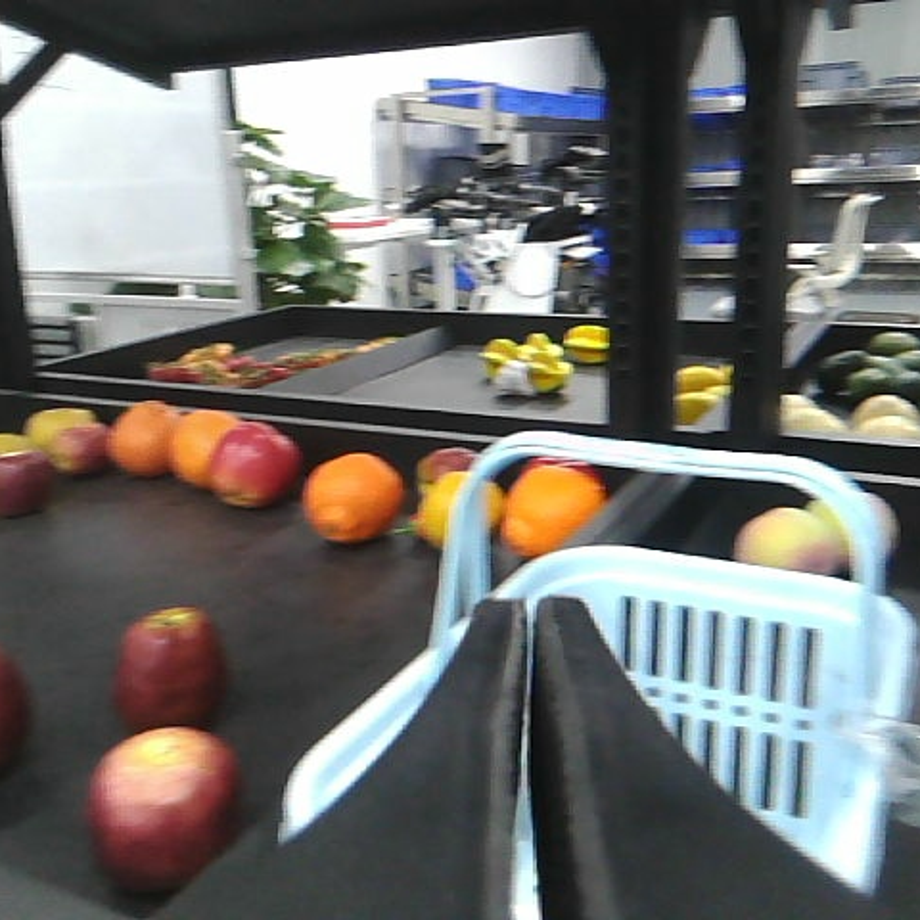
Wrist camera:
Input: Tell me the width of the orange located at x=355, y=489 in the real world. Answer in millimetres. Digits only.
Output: 98
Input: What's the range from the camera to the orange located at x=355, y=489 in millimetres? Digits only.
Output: 929
